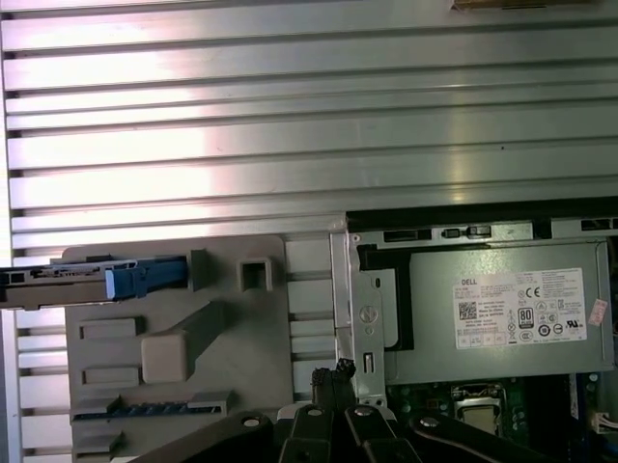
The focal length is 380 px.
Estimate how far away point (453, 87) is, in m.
0.380
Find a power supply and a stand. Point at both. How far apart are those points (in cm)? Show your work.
Power supply: pixel (503, 319), depth: about 22.1 cm
Stand: pixel (242, 385), depth: about 37.2 cm
Difference in the image plane: about 20.2 cm
Depth difference = 37.2 - 22.1 = 15.1 cm
Distance = sqrt(difference in the image plane^2 + depth difference^2) = sqrt(20.2^2 + 15.1^2) = 25.2 cm
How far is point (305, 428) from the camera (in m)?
0.100
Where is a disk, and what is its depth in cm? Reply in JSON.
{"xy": [59, 284], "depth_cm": 22.5}
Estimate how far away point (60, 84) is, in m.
0.381
